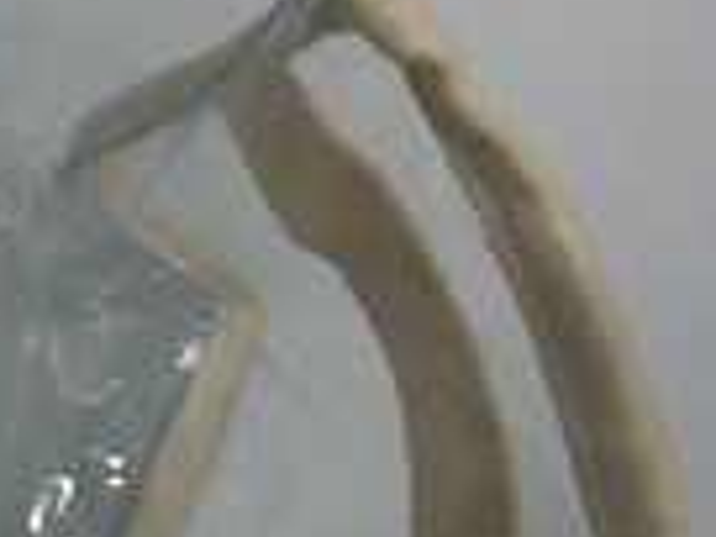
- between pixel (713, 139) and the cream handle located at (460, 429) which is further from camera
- pixel (713, 139)
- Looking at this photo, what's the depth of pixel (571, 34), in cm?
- 34.0 centimeters
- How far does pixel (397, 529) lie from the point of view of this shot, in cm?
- 29.6 centimeters
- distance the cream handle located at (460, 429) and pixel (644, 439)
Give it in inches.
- 1.6 inches
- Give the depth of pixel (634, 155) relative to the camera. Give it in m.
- 0.333 meters
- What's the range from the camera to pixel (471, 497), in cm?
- 17.0 centimeters
